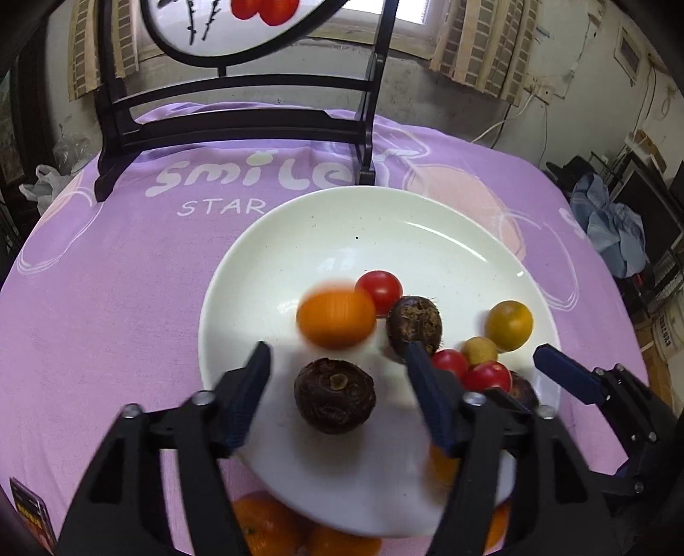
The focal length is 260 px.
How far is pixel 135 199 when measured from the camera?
0.221m

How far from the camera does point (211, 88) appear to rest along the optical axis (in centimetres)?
21.2

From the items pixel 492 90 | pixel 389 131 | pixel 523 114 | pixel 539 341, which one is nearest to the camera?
pixel 539 341

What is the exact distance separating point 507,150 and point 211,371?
123.5cm

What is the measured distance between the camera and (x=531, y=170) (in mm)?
392

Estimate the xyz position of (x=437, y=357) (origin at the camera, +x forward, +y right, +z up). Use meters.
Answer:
(0.142, 0.058, -0.044)

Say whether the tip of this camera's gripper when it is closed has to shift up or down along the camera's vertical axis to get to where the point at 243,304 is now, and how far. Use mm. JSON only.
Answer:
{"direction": "up", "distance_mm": 20}

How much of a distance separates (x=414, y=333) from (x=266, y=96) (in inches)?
36.68

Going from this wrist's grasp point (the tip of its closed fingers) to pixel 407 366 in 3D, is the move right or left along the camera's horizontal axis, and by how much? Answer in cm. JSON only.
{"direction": "right", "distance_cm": 3.2}

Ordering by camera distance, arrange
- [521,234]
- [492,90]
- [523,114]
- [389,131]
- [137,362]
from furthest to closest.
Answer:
[523,114]
[492,90]
[389,131]
[521,234]
[137,362]

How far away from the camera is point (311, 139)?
0.284 meters

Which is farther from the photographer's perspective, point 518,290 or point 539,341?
point 518,290

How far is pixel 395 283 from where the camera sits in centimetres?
16.7

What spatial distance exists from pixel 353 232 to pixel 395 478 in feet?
0.605

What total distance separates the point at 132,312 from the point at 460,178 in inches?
15.09

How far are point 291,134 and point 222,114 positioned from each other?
0.302ft

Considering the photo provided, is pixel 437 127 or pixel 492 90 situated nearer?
pixel 492 90

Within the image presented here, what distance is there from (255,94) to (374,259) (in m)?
0.866

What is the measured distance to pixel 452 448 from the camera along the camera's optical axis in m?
0.061

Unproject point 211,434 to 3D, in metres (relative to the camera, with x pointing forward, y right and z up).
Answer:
(0.061, -0.037, -0.045)

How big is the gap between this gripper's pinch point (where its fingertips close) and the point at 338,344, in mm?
4

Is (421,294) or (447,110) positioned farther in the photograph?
(447,110)

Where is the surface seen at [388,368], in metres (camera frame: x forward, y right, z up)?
(0.158, 0.032, -0.055)

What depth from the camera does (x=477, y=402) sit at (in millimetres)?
71

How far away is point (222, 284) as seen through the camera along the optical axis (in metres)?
0.148

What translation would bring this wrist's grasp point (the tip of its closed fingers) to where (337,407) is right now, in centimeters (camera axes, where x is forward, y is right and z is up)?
(-1.3, 0.0, -2.6)

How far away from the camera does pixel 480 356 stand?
5.72 inches
